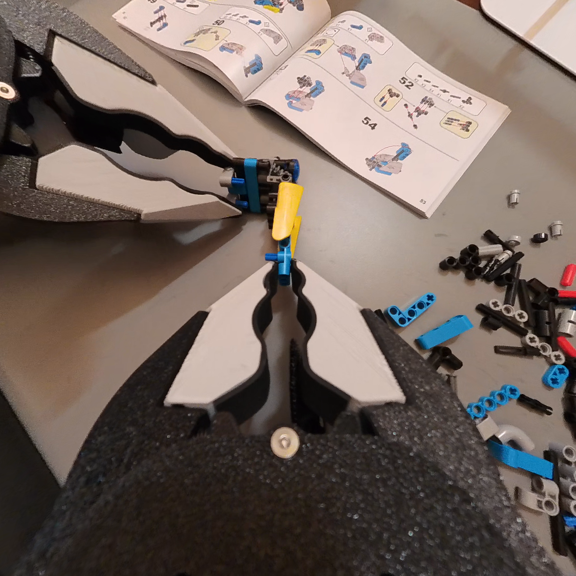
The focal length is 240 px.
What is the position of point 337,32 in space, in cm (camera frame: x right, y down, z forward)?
(4.3, -22.3, 21.1)

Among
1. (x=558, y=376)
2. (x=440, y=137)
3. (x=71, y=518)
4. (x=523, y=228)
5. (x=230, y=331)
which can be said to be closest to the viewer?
(x=71, y=518)

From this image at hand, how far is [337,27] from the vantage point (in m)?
0.213

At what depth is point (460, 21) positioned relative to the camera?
0.746ft

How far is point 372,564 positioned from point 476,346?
6.29 inches

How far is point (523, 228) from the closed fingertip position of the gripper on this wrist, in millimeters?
174

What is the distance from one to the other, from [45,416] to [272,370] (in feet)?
0.489

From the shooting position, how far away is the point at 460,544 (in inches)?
1.53

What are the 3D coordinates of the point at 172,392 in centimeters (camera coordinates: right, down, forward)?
(-3.1, 2.8, 6.6)

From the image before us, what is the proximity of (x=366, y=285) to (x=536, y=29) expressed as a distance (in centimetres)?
28.6

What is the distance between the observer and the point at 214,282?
174mm

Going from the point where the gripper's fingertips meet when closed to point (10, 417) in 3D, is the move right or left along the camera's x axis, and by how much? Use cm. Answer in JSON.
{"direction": "left", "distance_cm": 17.4}

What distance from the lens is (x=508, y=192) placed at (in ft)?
0.594

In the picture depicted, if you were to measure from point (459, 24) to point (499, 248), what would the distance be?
9.06 inches

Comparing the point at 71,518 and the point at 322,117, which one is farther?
the point at 322,117

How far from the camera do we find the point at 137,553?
0.038 meters

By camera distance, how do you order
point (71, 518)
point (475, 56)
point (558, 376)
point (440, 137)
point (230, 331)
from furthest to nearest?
1. point (475, 56)
2. point (440, 137)
3. point (558, 376)
4. point (230, 331)
5. point (71, 518)

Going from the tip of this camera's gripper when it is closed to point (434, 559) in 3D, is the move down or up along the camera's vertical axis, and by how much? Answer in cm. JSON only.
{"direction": "down", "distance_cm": 5.7}

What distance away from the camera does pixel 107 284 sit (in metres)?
0.177

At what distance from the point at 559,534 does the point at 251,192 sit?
10.21 inches

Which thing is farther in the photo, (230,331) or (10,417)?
(10,417)

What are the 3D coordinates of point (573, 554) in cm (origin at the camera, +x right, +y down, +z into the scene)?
(14.8, 13.9, 12.6)

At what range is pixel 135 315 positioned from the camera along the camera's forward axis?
170 millimetres

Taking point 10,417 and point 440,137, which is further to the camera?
point 440,137

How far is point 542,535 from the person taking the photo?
5.06 inches

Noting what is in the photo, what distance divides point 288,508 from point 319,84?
0.261 m

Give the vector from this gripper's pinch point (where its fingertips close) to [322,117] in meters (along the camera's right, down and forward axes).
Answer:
(0.029, -0.123, 0.043)
